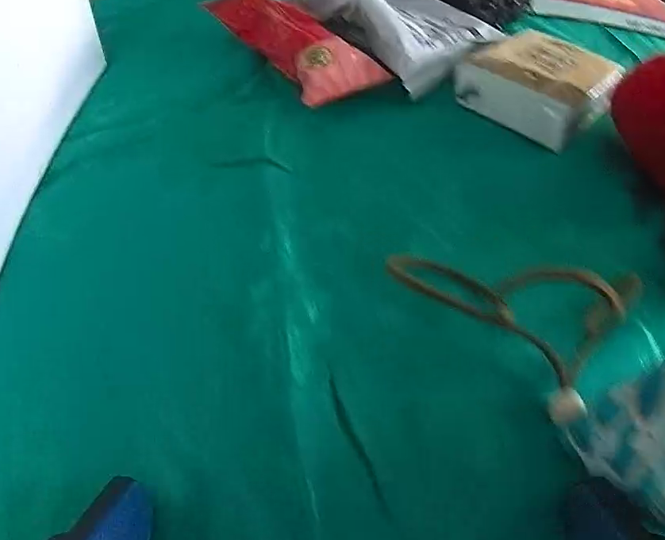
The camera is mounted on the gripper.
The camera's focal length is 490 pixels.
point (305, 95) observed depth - 9 in
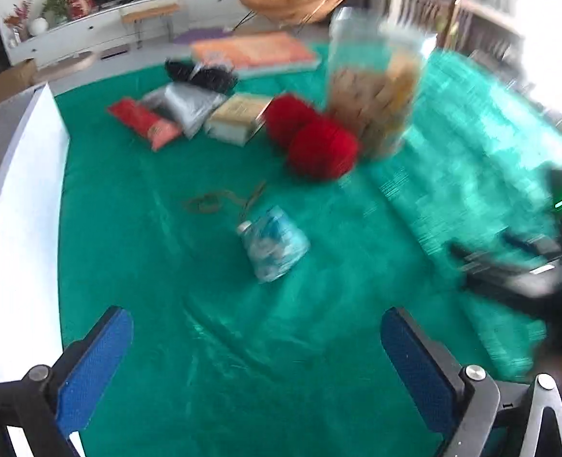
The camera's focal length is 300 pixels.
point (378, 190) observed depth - 13 in
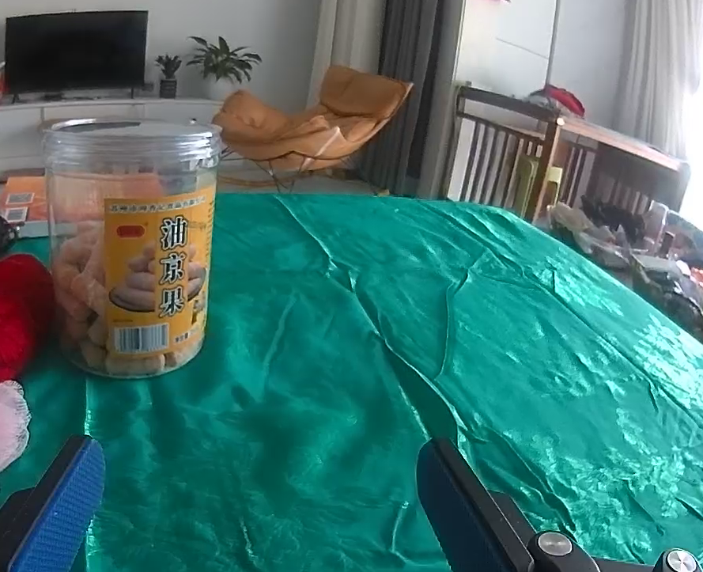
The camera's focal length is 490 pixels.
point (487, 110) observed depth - 107 in
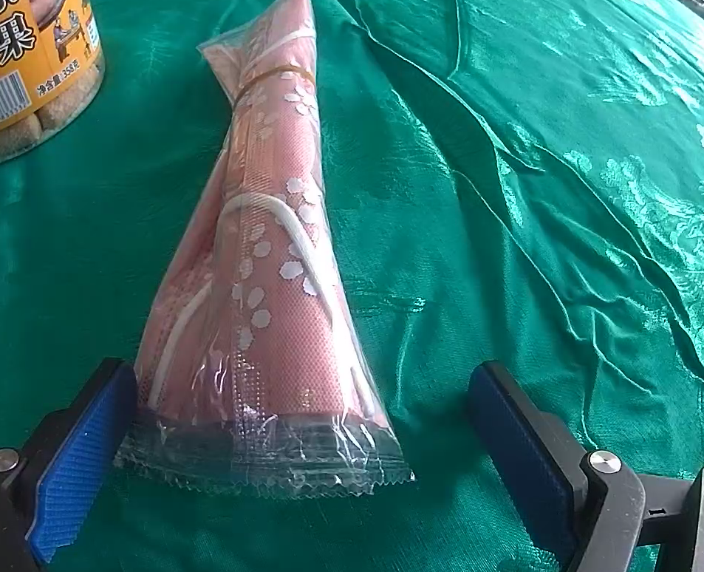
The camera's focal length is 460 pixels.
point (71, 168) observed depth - 8 in
